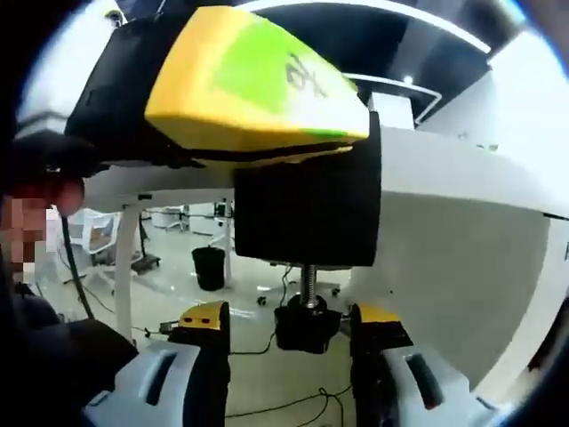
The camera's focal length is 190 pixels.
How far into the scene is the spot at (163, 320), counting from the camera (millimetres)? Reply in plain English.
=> Estimated at 738 millimeters.
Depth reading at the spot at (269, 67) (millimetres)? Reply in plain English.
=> 22 millimeters.
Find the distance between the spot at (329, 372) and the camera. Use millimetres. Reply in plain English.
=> 561 millimeters or so.
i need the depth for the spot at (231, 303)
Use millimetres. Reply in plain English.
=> The spot at (231, 303) sits about 1062 millimeters away.
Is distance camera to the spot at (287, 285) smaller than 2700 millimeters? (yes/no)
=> Yes.
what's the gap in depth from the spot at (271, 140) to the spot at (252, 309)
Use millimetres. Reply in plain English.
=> 999 millimeters behind.
